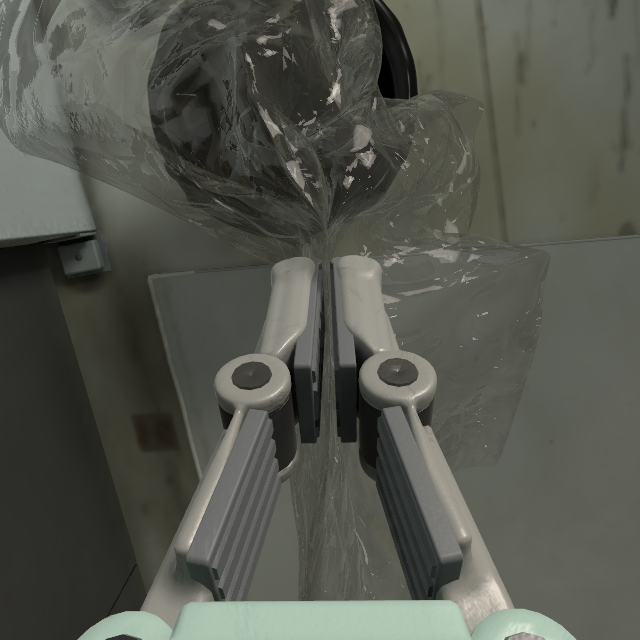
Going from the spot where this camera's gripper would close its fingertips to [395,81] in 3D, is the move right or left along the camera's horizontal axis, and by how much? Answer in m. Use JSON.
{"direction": "right", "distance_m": 0.070}

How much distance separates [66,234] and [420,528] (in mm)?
742

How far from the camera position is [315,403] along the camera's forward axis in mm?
115

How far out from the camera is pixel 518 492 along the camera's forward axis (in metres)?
0.872

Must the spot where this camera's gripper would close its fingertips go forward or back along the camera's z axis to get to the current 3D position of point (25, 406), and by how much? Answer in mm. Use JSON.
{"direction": "forward", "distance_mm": 505}

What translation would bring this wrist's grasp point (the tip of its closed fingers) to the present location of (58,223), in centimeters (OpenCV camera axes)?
(-34.4, -12.8, 55.3)

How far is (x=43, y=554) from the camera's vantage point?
62.6 centimetres

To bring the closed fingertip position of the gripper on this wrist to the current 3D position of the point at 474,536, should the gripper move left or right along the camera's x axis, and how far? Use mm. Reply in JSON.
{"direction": "right", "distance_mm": 22}

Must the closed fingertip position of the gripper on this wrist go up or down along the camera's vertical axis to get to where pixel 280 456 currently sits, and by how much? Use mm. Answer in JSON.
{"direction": "down", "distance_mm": 27}

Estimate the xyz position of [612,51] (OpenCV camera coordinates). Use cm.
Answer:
(40.5, -37.2, 72.9)

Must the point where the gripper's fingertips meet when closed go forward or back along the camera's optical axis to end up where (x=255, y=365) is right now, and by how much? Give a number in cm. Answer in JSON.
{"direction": "back", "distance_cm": 3.3}

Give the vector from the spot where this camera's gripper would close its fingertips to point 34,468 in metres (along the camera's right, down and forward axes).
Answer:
(-0.348, 0.179, 0.501)

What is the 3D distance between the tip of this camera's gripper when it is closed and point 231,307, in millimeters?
695

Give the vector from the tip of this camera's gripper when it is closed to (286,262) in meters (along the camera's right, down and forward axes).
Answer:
(-0.011, -0.016, 0.001)

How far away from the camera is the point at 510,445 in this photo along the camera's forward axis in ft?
2.805

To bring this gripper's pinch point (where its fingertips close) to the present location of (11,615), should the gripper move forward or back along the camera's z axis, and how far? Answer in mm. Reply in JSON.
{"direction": "forward", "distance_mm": 422}

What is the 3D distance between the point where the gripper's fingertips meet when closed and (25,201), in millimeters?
617

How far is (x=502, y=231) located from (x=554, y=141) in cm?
14.3

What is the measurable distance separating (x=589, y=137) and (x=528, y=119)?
0.092 meters

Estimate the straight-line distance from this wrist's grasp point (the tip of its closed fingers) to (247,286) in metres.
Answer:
0.684
